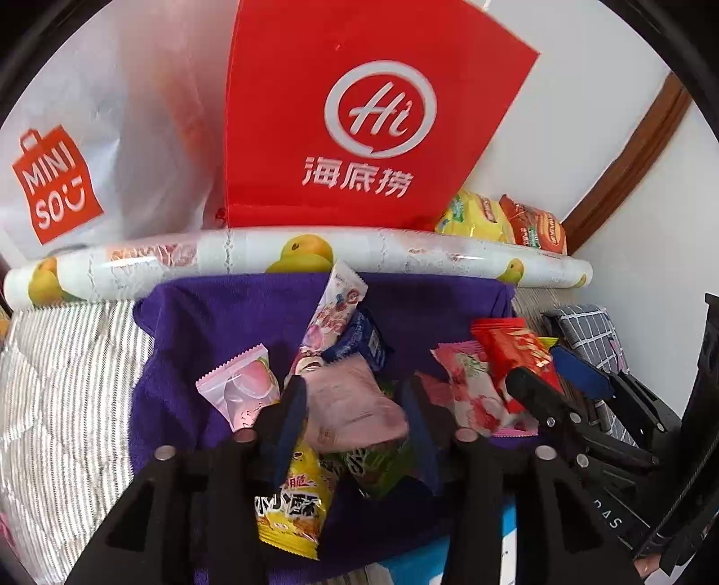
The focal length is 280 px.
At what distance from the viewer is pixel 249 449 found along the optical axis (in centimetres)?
6.8

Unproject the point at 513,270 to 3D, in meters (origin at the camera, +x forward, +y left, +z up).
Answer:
(0.289, -0.191, 0.051)

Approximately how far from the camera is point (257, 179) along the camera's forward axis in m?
0.198

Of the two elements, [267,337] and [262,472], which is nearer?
[262,472]

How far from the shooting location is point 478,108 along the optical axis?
0.534 ft

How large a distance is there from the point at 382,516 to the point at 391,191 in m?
0.265

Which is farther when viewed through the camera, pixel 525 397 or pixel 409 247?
pixel 409 247

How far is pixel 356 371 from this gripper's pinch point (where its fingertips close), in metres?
0.034

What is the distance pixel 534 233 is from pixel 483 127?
0.297 metres

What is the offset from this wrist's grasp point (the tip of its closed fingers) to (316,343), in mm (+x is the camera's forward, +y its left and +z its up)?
(59, 26, 13)

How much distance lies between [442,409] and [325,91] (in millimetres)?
198

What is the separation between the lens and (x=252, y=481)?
0.061m

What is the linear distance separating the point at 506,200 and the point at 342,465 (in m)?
0.474

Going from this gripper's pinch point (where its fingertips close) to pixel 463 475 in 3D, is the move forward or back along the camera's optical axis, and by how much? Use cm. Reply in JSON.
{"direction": "back", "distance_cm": 7.0}

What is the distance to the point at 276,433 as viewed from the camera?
0.078m

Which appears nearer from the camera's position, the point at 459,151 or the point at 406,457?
the point at 406,457

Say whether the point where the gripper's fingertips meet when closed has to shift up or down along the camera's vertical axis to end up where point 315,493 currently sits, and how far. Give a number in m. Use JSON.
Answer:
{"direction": "down", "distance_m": 0.057}

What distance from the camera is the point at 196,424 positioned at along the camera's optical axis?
0.487ft

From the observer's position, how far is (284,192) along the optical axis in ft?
0.709

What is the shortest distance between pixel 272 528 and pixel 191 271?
176 mm

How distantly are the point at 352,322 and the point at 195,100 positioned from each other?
0.232 m

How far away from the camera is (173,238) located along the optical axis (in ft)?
0.552

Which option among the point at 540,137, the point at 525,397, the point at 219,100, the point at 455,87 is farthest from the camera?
the point at 540,137

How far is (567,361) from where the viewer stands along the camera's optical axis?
0.482 feet

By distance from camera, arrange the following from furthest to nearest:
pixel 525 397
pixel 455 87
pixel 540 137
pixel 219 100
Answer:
pixel 540 137 → pixel 219 100 → pixel 455 87 → pixel 525 397

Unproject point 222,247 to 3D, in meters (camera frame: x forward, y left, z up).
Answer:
(0.179, 0.095, 0.047)

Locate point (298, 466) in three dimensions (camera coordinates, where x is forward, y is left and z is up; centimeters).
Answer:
(12.6, 2.9, -8.0)
